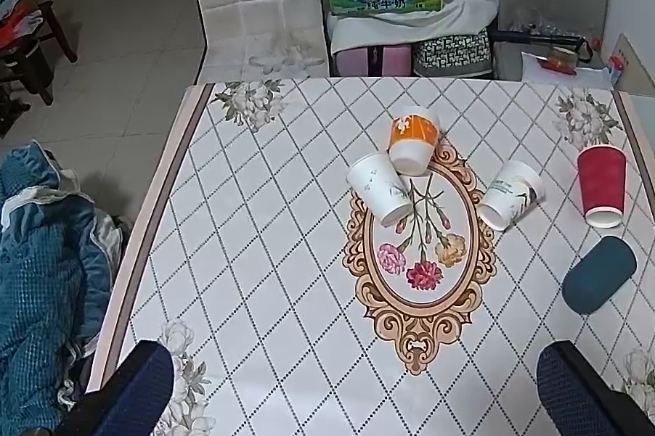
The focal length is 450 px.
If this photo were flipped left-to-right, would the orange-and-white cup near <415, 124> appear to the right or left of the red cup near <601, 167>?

right

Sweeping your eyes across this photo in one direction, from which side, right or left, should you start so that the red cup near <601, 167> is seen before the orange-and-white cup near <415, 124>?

right

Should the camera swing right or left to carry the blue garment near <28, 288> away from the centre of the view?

right

